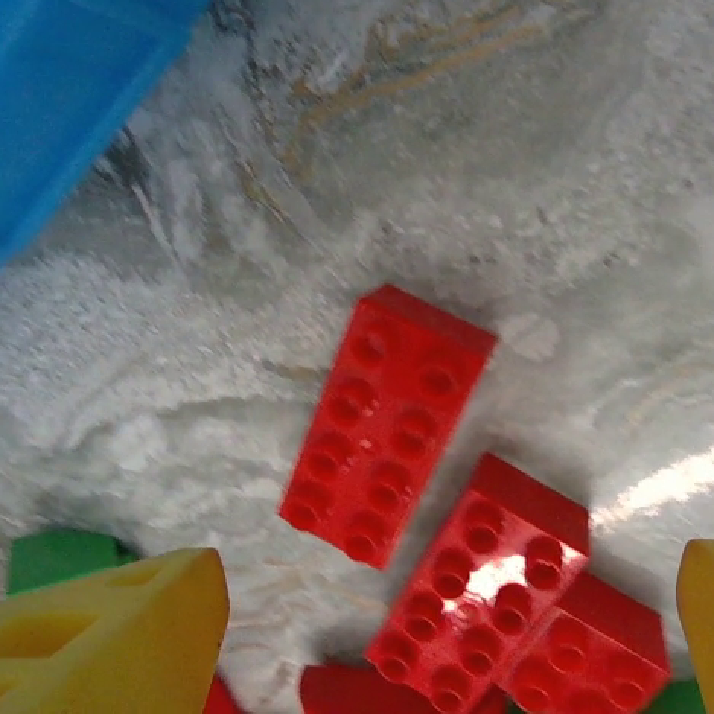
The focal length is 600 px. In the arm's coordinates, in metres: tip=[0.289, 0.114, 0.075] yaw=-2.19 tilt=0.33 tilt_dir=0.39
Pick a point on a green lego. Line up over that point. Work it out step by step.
Green lego: at (57, 559)
Where the gripper would land: (517, 426)
Error right in the picture ≈ -0.143 m
Error up in the picture ≈ -0.053 m
Picture right, in the arm's axes = (cos(yaw), sin(yaw)) = (cos(-2.19), sin(-2.19)) = (-0.580, -0.814)
Picture up, in the arm's axes = (-sin(yaw), cos(yaw)) = (0.814, -0.580)
Move = error right * picture right + error up * picture up = -0.143 * (-0.580, -0.814) + (-0.053) * (0.814, -0.580) = (0.040, 0.147) m
Goal = tip + move = (0.289, 0.114) + (0.040, 0.147) = (0.329, 0.261) m
Distance to move = sqrt(0.040^2 + 0.147^2) = 0.152 m
Lined up before moving (within 0.02 m)? 0.152 >= 0.02, so no
